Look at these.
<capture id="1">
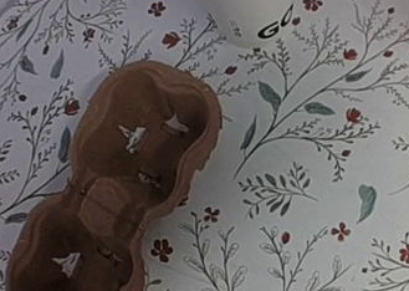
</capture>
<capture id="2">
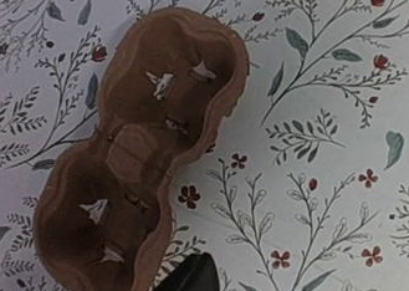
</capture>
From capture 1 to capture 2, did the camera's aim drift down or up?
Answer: down
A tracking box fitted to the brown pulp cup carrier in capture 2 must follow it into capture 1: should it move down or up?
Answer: down
